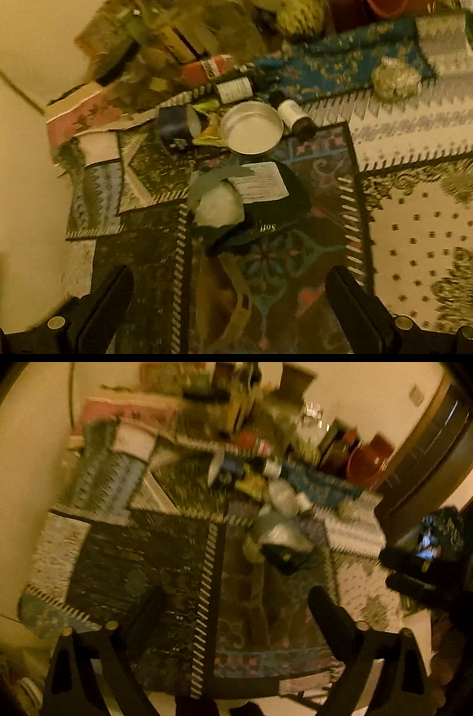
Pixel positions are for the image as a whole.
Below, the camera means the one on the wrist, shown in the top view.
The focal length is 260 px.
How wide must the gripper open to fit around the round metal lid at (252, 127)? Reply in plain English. Measured across, the round metal lid at (252, 127) comes to 7.5 centimeters.
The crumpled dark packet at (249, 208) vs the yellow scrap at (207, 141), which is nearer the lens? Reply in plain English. Comparing the crumpled dark packet at (249, 208) and the yellow scrap at (207, 141), the smaller distance from the camera belongs to the crumpled dark packet.
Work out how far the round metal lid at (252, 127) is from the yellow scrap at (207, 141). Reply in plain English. A string stretched from the round metal lid at (252, 127) to the yellow scrap at (207, 141) would measure 6.4 centimeters.
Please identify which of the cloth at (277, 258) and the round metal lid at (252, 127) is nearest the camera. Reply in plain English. Comparing the cloth at (277, 258) and the round metal lid at (252, 127), the smaller distance from the camera belongs to the cloth.
